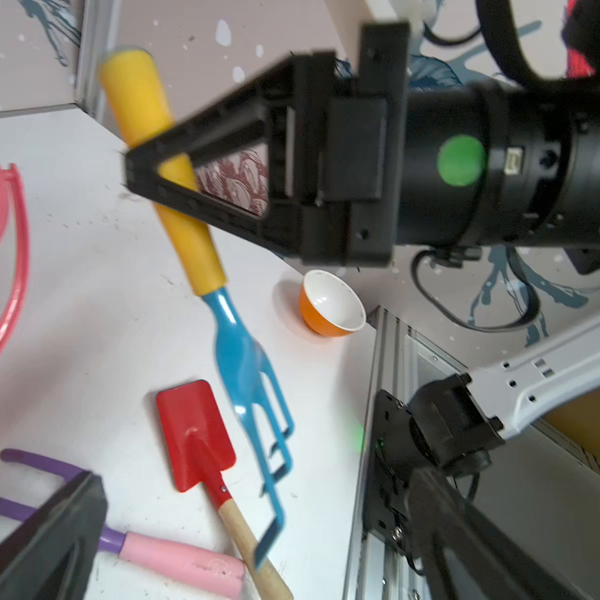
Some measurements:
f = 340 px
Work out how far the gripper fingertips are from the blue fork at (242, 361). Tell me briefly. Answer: The blue fork at (242, 361) sits 0.071 meters from the gripper's fingertips.
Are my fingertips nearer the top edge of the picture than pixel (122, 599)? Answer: Yes.
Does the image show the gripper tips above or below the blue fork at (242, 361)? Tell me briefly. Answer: In the image, the gripper tips are below the blue fork at (242, 361).
